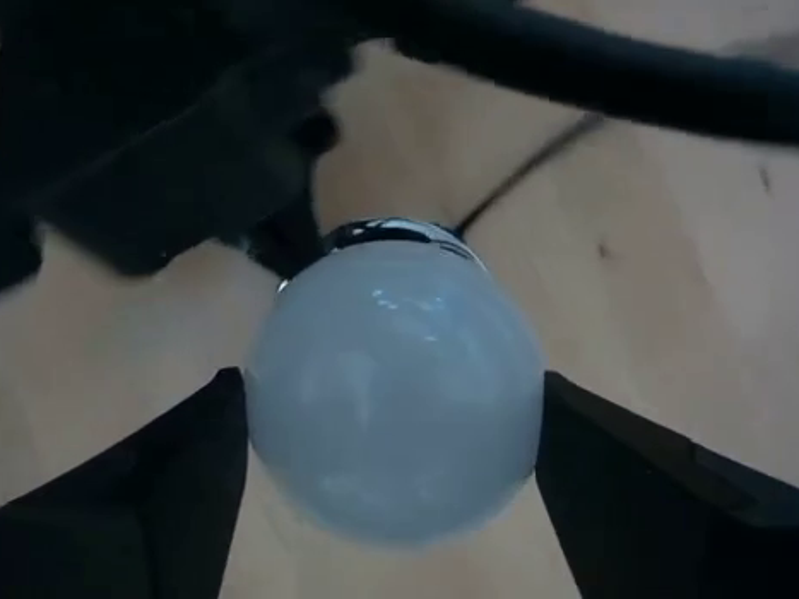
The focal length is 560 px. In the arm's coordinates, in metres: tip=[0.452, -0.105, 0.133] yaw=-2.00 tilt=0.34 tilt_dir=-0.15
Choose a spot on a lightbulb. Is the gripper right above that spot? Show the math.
Lightbulb: pixel (394, 389)
Going straight down, the gripper lands at: (387, 388)
Offset right in the picture: about 0.001 m
Offset up in the picture: about 0.003 m
Picture right, in the arm's axes = (cos(yaw), sin(yaw)) = (cos(-2.00), sin(-2.00)) = (-0.416, -0.909)
Picture up, in the arm's axes = (-sin(yaw), cos(yaw)) = (0.909, -0.416)
Move = offset right * picture right + offset up * picture up = 0.001 * (-0.416, -0.909) + 0.003 * (0.909, -0.416) = (0.002, -0.002) m
New position = tip + move = (0.452, -0.105) + (0.002, -0.002) = (0.454, -0.107) m
Distance to move = sqrt(0.002^2 + (-0.002)^2) = 0.003 m
Lined up (within 0.02 m)? 0.003 < 0.02, so yes
